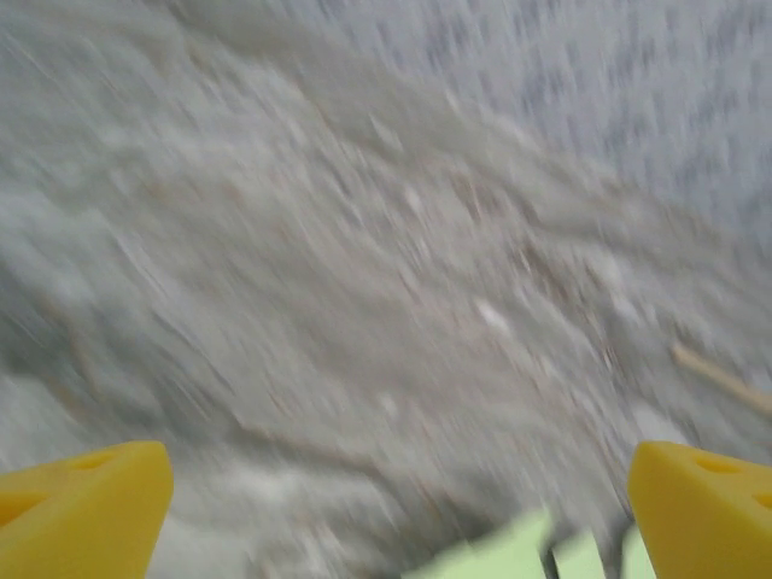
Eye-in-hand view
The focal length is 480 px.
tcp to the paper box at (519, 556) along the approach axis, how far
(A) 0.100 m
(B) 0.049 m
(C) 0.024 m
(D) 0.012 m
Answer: (A)
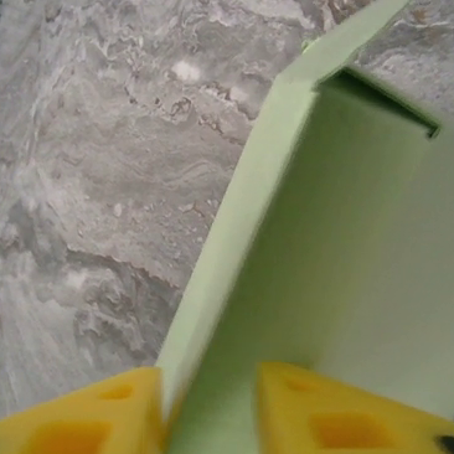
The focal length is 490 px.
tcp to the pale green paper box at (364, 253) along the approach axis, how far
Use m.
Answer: 0.014 m
